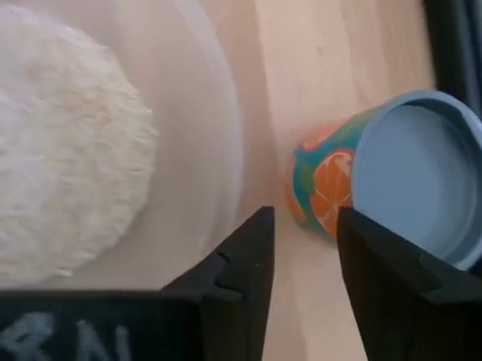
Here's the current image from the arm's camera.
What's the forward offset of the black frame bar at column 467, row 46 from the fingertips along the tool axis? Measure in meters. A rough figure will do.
Around 0.10 meters.
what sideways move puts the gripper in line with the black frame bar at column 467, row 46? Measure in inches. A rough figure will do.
Right: 4 inches.
